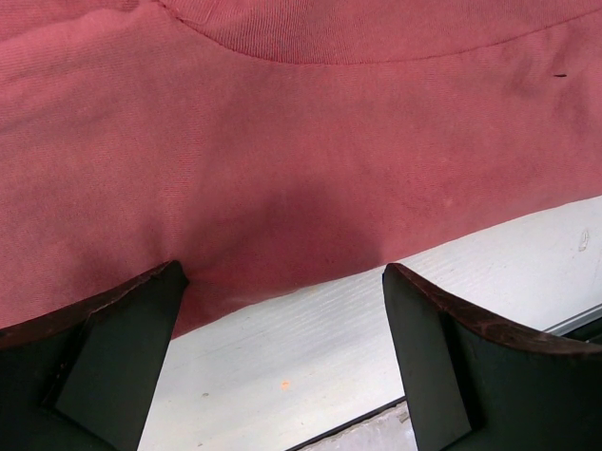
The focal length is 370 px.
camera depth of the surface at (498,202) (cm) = 16.9
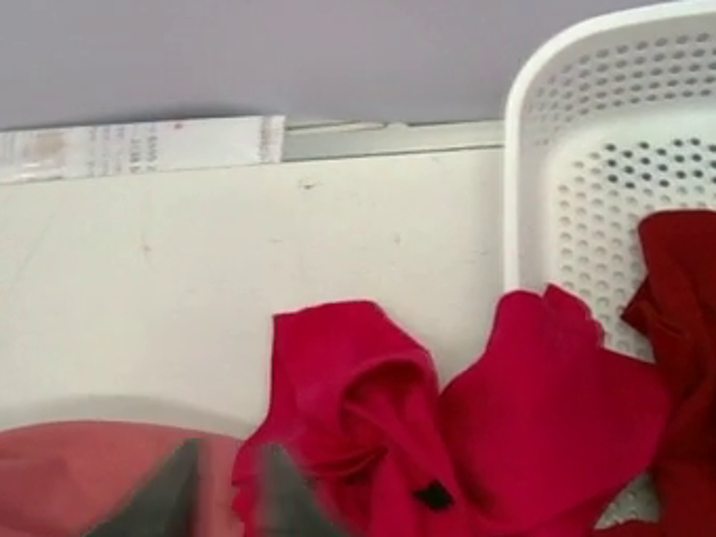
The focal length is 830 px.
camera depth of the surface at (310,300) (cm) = 59.7
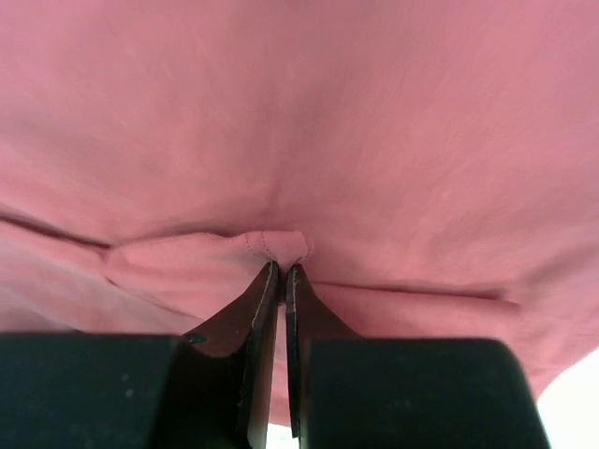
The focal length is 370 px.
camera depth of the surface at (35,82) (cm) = 14.4
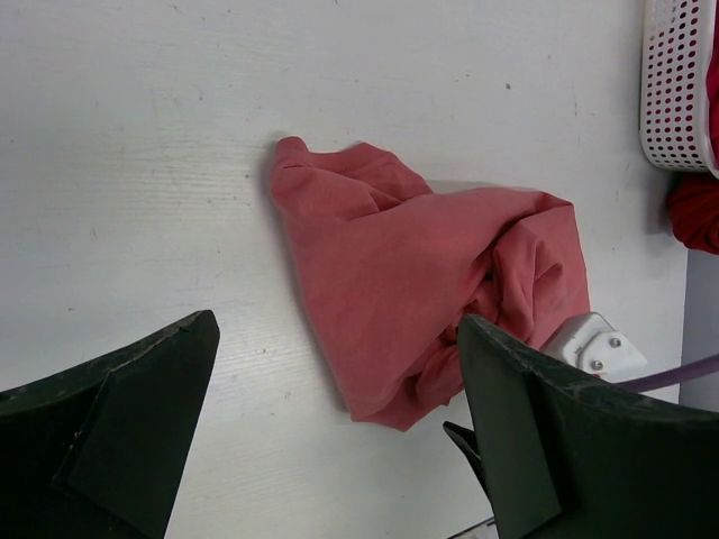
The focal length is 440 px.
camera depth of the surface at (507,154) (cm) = 46.3
